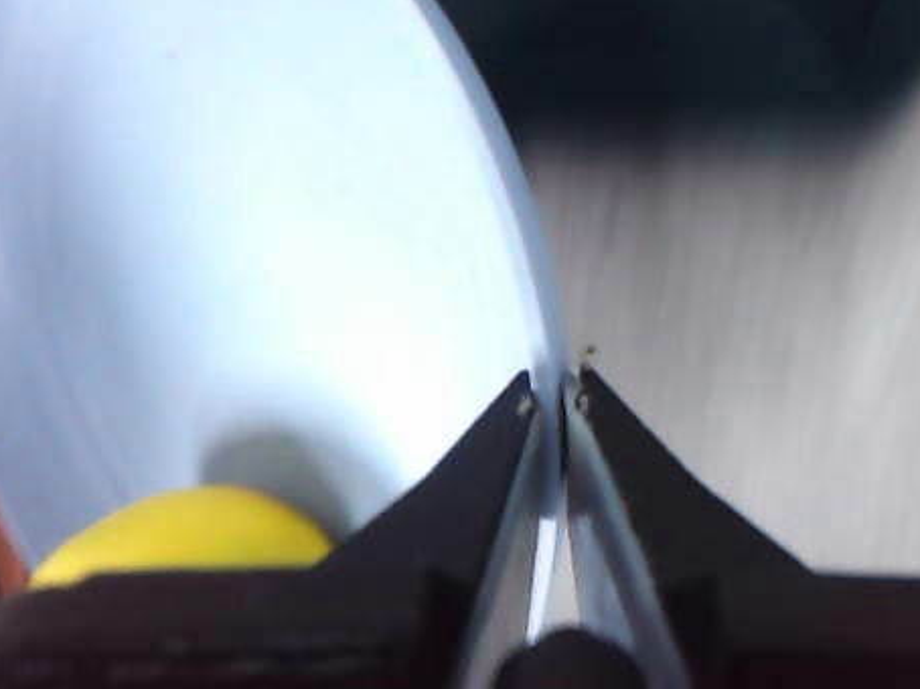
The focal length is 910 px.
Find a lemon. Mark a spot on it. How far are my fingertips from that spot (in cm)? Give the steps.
Where the fingertips would meet: at (562, 437), depth ≈ 12.3 cm
Lemon: at (177, 536), depth ≈ 18.3 cm
Forward = object depth − fingertip depth = 18.3 − 12.3 = 6.0 cm
Right of the fingertips ≈ -7.6 cm
Down from the fingertips ≈ 3.4 cm
Straight-line distance = √(forward² + right² + down²) = √(6.0² + (-7.6)² + 3.4²) = 10.3 cm
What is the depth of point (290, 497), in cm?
19.6
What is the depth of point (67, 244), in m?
0.213
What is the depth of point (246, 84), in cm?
17.8
